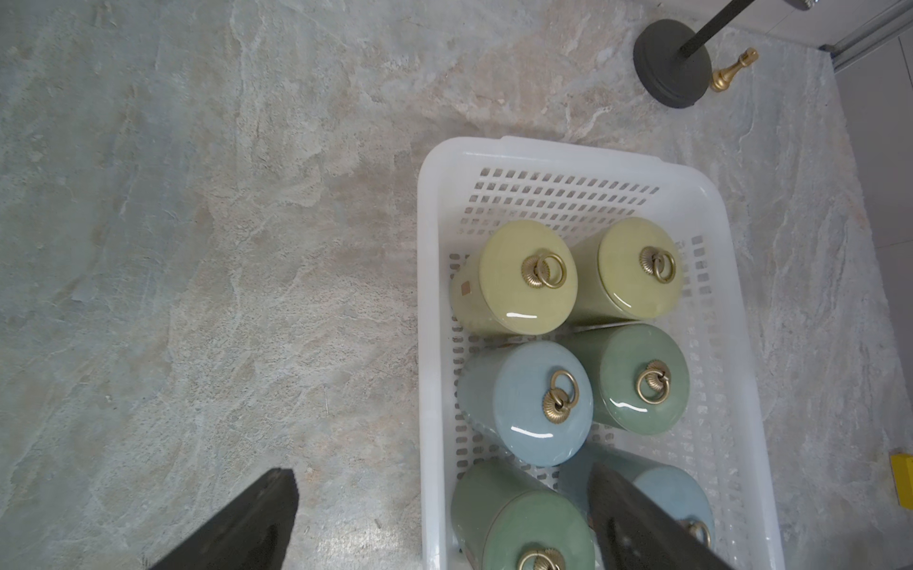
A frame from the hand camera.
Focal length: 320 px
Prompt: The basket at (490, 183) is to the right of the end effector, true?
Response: Yes.

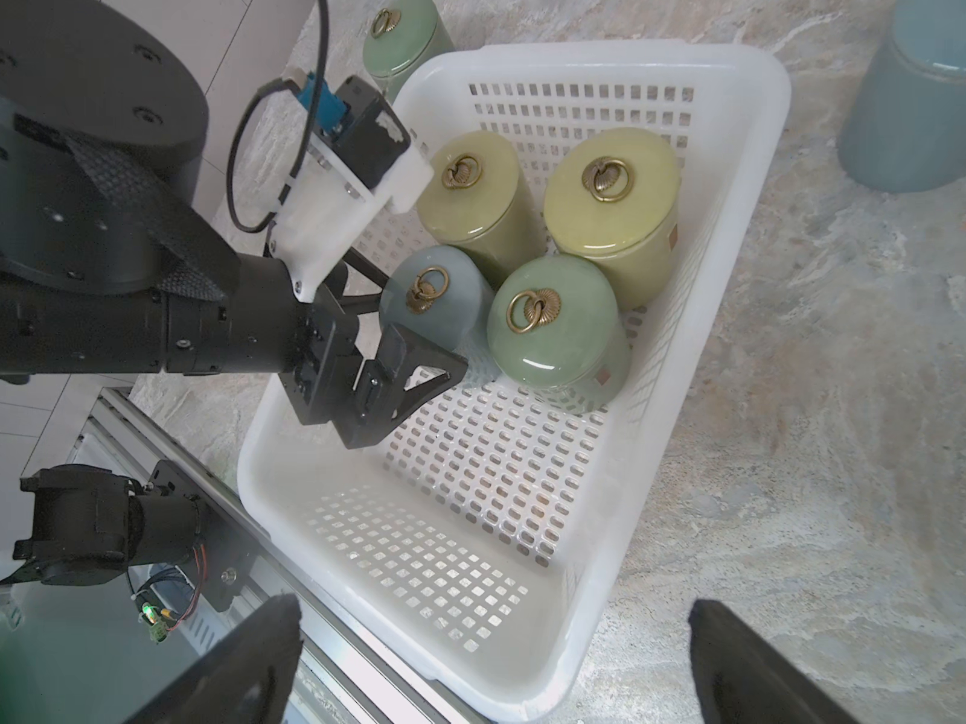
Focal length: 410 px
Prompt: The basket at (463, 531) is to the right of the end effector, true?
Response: No.

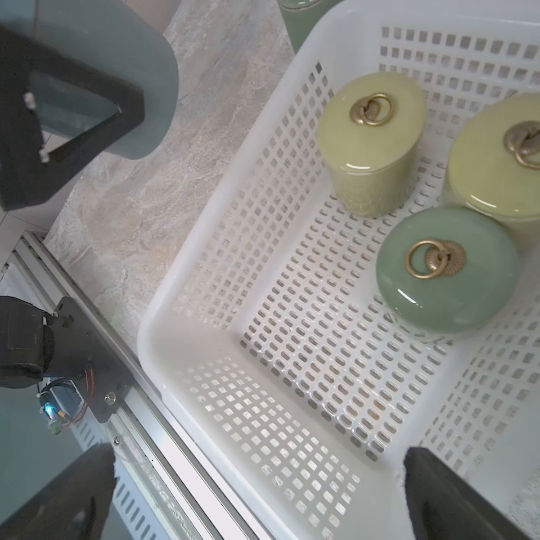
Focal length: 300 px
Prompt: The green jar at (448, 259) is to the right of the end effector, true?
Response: Yes.

